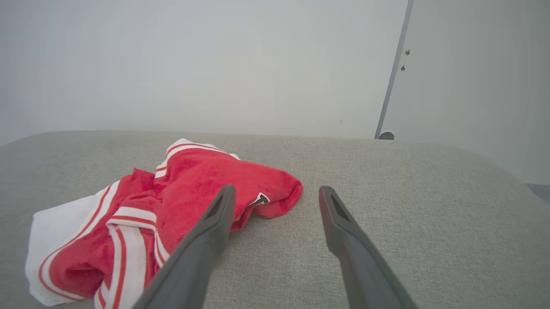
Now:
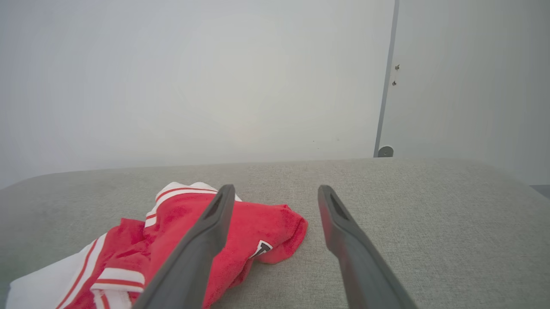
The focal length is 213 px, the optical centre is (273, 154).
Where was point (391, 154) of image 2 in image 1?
[391, 138]
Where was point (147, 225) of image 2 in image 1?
[157, 176]
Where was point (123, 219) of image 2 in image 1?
[135, 169]
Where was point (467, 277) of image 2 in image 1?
[440, 243]
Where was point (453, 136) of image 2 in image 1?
[454, 128]
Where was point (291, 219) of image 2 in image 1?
[289, 180]
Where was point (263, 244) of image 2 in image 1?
[262, 196]
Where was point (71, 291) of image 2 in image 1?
[88, 225]
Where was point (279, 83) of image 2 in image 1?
[288, 59]
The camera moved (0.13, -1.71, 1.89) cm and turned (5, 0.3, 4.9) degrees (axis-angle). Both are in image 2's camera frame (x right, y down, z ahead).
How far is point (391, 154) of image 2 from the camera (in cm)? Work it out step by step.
Match in image 1: (391, 138)
Lens distortion: small
Corrected for the turn = (391, 138) rotated by (-5, -0.3, -4.9) degrees = (388, 147)
Parallax in y = 147 - 154 = -7 px, too small to triangulate
Depth by eye ≈ 64.0 cm
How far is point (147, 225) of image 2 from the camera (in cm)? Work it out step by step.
Match in image 1: (157, 176)
Lens distortion: small
Corrected for the turn = (157, 176) rotated by (-5, -0.3, -4.9) degrees = (157, 205)
Parallax in y = 205 - 225 = -20 px
Pixels from centre = 205 - 154 = 51 px
Depth = (focal length * move down - pixels from centre * move ahead) / parallax = (213 * (-1.71) - 51 * 1.89) / (-20) = (-364.23 - 96.39) / (-20) = -460.62 / (-20) = 23.0 cm
